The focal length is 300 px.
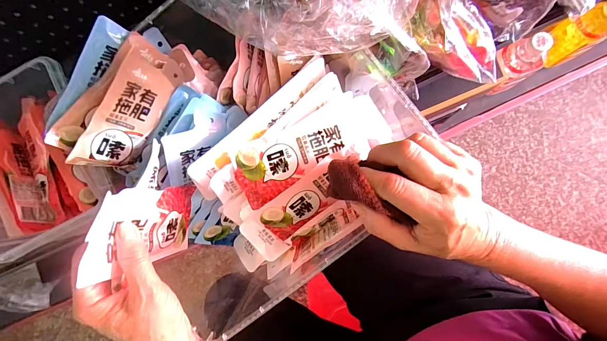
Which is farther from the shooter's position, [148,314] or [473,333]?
[473,333]

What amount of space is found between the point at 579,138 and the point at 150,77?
1107 millimetres

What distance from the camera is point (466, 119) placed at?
789 millimetres

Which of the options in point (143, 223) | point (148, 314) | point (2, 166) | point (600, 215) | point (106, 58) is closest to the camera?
point (148, 314)

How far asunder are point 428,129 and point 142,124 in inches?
11.42

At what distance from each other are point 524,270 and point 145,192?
33.1cm

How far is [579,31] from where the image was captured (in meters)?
0.66

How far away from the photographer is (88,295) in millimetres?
230

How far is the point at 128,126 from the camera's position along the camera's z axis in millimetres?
314

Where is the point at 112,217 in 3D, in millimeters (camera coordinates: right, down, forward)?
(-148, 36, 233)

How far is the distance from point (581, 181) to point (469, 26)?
0.81 meters

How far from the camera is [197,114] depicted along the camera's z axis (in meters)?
0.32

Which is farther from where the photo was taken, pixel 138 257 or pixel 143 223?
pixel 143 223

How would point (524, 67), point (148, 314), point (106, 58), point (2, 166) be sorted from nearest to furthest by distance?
point (148, 314), point (106, 58), point (2, 166), point (524, 67)

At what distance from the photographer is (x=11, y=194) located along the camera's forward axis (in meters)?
0.35

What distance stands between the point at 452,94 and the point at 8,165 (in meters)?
0.66

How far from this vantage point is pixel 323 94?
1.171ft

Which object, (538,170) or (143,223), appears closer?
(143,223)

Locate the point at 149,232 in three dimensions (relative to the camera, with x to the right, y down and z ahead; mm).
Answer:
(-140, 56, 273)

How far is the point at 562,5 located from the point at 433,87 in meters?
0.20

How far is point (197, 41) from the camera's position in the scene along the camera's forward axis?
0.47 m

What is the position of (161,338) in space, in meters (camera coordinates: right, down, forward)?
(-0.112, 0.132, 0.236)

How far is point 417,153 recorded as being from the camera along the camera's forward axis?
21.2 cm
